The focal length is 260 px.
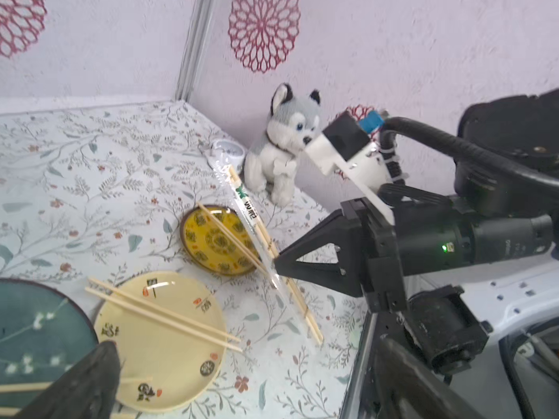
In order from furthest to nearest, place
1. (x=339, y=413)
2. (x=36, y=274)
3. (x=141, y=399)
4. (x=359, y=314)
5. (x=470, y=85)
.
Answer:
(x=470, y=85)
(x=359, y=314)
(x=339, y=413)
(x=36, y=274)
(x=141, y=399)

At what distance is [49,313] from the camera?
0.830 ft

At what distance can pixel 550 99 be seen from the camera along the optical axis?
189 millimetres

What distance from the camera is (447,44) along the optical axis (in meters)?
0.534

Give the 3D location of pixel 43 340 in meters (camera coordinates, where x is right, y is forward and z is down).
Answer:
(-0.232, 0.242, 0.122)

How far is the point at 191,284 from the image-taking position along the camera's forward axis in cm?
35.9

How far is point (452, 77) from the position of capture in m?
0.548

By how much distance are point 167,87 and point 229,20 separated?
0.251m

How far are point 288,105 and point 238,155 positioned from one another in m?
0.170

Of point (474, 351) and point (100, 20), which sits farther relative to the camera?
point (100, 20)

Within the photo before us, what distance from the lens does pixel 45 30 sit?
0.439m

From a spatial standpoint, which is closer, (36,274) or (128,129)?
(36,274)

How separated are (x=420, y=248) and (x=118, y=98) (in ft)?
2.412

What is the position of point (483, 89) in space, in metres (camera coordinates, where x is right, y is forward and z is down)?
(0.380, 0.536, -0.213)

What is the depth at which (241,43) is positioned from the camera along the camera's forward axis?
2.318 ft

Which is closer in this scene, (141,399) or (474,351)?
(141,399)

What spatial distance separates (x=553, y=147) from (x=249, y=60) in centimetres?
69.0

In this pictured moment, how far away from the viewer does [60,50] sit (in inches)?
18.70

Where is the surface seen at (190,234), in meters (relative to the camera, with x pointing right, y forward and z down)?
(-0.152, 0.433, 0.039)

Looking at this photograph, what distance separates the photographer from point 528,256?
0.222 meters

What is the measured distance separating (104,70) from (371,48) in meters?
0.603

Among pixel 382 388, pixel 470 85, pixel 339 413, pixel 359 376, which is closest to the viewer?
pixel 382 388

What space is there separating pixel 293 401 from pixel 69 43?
2.300 feet
